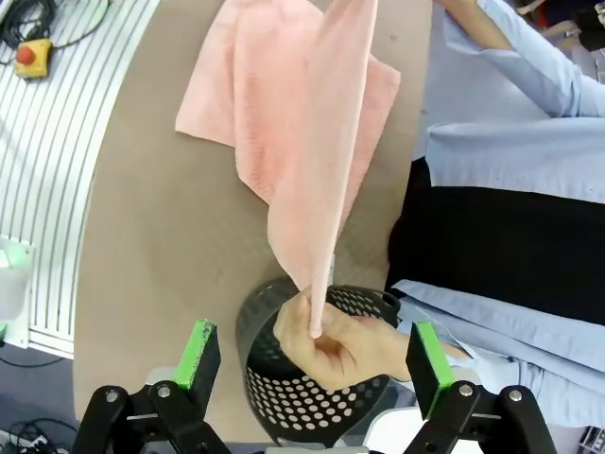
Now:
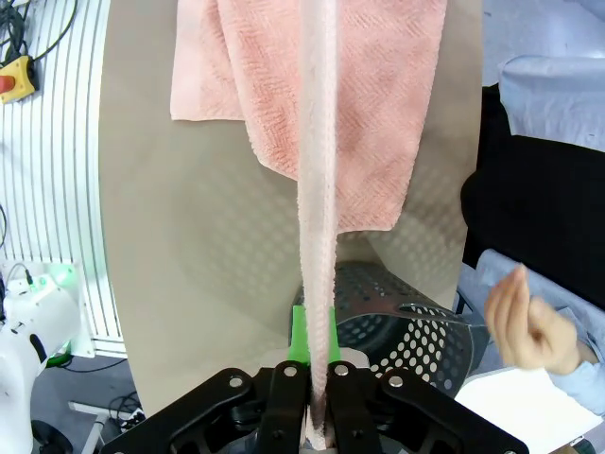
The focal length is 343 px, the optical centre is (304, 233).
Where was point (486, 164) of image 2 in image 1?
[410, 216]
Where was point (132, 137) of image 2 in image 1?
[138, 136]
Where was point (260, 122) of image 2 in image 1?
[247, 148]
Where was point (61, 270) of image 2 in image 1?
[18, 250]
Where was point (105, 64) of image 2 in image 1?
[131, 70]
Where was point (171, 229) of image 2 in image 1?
[150, 222]
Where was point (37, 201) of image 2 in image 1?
[13, 178]
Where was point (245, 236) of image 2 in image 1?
[211, 241]
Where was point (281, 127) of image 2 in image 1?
[260, 156]
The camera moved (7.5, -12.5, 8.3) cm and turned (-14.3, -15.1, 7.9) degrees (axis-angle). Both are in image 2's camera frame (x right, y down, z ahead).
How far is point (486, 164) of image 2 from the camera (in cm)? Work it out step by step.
Match in image 1: (410, 216)
Lens distortion: too large to triangulate
Depth by eye ≈ 49.0 cm
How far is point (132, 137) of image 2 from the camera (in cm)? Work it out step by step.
Match in image 1: (138, 136)
Lens distortion: too large to triangulate
Depth by eye ≈ 43.6 cm
